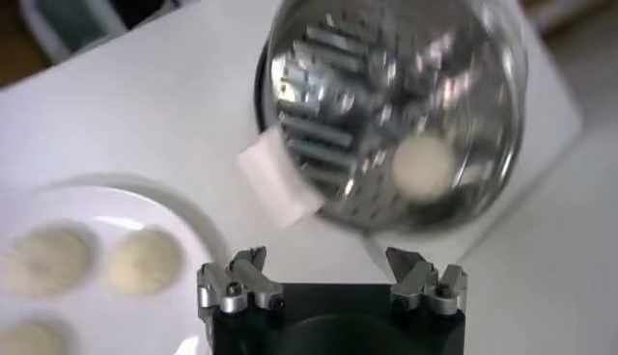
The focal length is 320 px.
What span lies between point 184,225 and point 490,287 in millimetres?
530

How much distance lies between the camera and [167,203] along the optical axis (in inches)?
16.86

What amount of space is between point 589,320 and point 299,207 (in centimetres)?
69.2

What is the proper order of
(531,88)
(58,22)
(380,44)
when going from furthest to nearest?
(58,22), (531,88), (380,44)

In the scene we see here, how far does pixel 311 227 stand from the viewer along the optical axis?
1.582 ft

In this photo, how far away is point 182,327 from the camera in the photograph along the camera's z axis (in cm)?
42.0

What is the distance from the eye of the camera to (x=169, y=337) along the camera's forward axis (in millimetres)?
415

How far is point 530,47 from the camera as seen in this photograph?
0.650 metres

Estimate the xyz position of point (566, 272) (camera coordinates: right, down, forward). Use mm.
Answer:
(503, 186, 621)

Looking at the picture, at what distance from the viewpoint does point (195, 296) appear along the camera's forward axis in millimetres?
427

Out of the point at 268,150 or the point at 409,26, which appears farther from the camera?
the point at 409,26

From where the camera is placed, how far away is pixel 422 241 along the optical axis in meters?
0.535

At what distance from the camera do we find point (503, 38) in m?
0.367

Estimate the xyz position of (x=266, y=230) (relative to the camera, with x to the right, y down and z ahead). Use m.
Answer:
(-0.068, 0.075, 0.463)

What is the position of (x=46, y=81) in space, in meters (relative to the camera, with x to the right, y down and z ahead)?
(-0.343, -0.126, 0.405)

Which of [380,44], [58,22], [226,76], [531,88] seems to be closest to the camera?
[380,44]

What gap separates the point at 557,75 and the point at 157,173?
798 millimetres

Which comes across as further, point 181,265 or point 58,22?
point 58,22

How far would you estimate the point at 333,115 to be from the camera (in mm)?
374

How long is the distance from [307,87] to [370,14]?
4.70 inches

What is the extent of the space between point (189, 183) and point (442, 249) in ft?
1.398

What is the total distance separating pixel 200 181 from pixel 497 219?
20.38 inches

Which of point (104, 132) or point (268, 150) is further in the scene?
point (104, 132)
